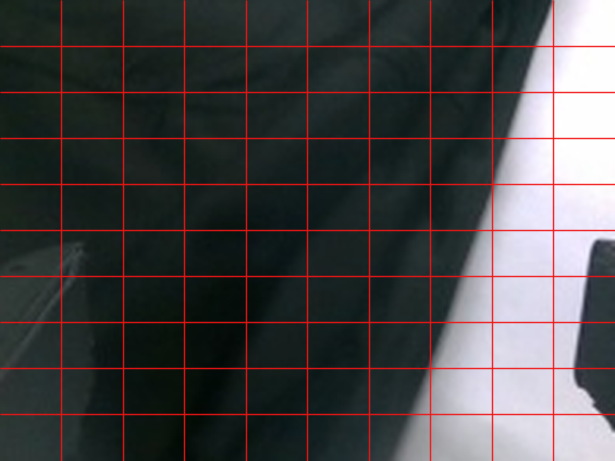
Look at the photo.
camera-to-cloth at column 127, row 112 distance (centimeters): 18.4
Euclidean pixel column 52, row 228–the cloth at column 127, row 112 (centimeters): 3.9
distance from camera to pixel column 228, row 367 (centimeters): 14.2
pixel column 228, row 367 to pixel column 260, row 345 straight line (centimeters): 0.8
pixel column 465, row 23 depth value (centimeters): 18.9
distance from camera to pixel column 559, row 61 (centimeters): 19.2
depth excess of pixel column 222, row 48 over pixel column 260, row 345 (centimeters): 5.1
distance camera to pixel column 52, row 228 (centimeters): 16.6
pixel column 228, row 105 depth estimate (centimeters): 18.3
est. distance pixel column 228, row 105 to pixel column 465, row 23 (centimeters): 6.8
